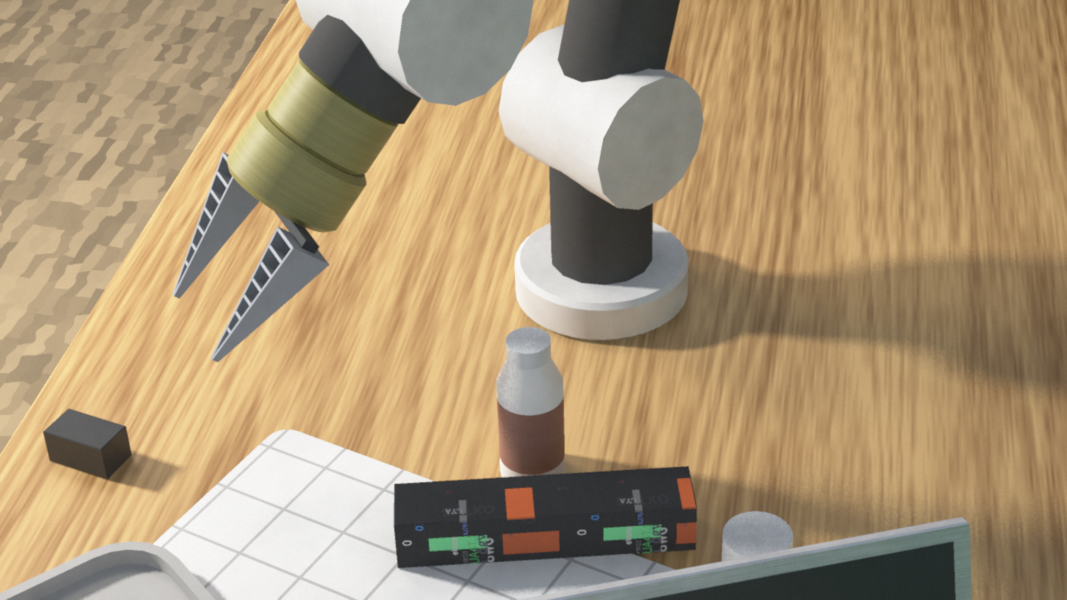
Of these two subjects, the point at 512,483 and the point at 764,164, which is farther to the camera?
the point at 764,164

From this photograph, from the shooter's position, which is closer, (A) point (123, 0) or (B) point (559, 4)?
(B) point (559, 4)

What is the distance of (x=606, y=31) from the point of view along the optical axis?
1.287 meters

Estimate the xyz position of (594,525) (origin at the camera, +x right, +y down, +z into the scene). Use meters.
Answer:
(0.040, 0.146, 1.177)

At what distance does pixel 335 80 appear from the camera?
3.646 ft

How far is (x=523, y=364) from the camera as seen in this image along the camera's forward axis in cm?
119.8

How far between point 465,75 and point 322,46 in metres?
0.089

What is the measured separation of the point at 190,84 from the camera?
3.453 metres

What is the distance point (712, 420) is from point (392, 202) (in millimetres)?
396

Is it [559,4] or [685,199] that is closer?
[685,199]

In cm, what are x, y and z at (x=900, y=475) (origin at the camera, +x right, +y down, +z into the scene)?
(25.3, 12.1, 125.4)

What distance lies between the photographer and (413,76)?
1.091 meters

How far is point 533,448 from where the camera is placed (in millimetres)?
1229

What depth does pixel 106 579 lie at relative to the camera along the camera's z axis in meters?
1.183

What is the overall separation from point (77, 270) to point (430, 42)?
6.474 feet

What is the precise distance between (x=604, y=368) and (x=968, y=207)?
0.379m

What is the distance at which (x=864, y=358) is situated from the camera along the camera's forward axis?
1365 mm
